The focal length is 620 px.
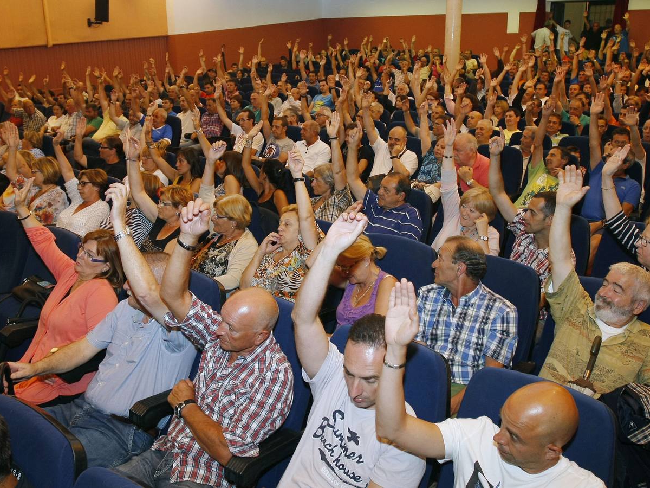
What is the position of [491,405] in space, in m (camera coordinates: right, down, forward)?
(0.56, 0.54, 2.11)

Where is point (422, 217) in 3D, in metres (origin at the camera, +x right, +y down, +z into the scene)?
(0.69, -0.19, 4.46)

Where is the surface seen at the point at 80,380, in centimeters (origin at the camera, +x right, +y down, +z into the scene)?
(-112, 62, 280)

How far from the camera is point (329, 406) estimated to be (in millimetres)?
2144

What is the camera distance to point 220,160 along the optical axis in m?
5.24

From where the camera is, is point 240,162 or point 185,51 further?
point 185,51

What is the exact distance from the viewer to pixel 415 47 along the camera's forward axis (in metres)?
20.6

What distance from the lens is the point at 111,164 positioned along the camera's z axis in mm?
6152

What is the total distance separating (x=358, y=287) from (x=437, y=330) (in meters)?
0.46

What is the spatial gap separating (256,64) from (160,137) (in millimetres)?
5979

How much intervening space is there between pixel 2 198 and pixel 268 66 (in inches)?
291

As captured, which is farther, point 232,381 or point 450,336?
point 450,336

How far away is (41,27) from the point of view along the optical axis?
42.8 ft

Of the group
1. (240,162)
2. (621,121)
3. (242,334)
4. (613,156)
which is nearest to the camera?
(242,334)

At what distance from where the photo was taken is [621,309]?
8.34ft

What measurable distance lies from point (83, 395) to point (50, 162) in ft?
9.18

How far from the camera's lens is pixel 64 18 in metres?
13.4

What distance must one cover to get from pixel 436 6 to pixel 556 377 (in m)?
19.0

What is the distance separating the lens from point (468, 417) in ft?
7.07

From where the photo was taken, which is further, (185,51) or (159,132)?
(185,51)

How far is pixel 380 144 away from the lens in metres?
6.06

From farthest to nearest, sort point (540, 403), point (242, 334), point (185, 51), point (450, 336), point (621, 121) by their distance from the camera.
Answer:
1. point (185, 51)
2. point (621, 121)
3. point (450, 336)
4. point (242, 334)
5. point (540, 403)

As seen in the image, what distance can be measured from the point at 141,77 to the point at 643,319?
14776 mm
